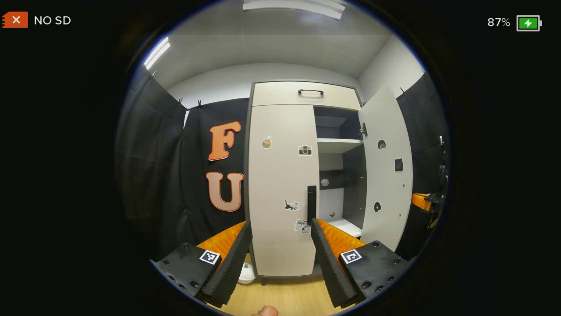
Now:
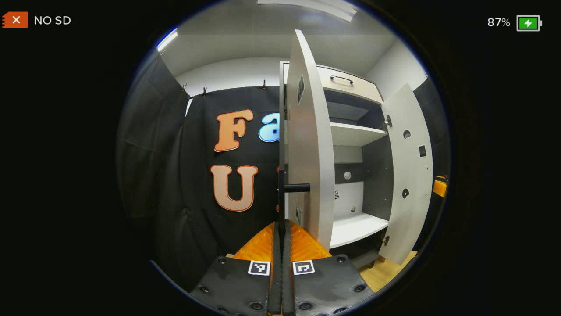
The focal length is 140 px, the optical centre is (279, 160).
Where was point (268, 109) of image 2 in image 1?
hidden
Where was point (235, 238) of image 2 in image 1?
hidden
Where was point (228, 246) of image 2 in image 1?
hidden
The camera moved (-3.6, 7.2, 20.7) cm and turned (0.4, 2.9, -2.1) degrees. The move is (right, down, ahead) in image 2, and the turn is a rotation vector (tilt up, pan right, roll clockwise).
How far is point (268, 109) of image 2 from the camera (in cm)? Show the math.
Same point in image 1: hidden, so can't triangulate
Estimated depth ≈ 63.1 cm
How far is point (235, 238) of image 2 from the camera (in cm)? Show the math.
Same point in image 1: hidden, so can't triangulate
Estimated depth ≈ 56.7 cm
